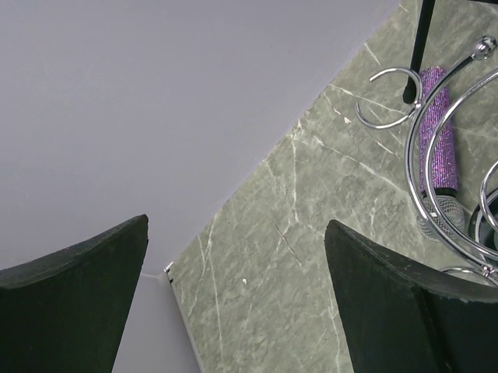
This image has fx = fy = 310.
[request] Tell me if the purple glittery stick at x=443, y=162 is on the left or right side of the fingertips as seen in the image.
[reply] Right
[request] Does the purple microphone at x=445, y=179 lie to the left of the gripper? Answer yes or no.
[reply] No
